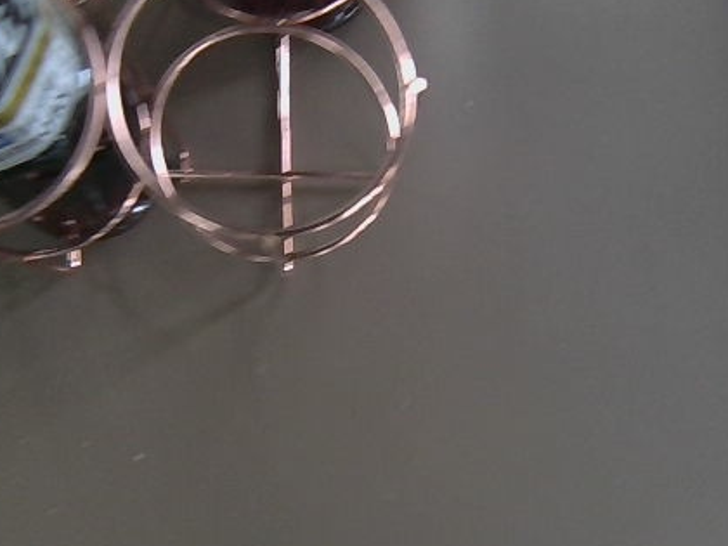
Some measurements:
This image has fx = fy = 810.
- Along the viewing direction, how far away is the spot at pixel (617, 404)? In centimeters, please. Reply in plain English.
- The range from the camera to the spot at pixel (617, 404) is 35.2 cm.
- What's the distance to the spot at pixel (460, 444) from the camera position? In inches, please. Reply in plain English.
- In camera coordinates, the spot at pixel (460, 444) has a depth of 13.6 in.
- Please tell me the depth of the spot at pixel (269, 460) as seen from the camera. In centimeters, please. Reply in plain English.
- Relative to the camera, the spot at pixel (269, 460) sits at a depth of 34.0 cm.
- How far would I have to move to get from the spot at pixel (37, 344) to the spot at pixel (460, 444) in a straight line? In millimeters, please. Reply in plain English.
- The distance separating the spot at pixel (37, 344) and the spot at pixel (460, 444) is roughly 185 mm.
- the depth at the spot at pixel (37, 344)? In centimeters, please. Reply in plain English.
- The spot at pixel (37, 344) sits 34.0 cm from the camera.
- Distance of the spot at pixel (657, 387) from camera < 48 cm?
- Yes
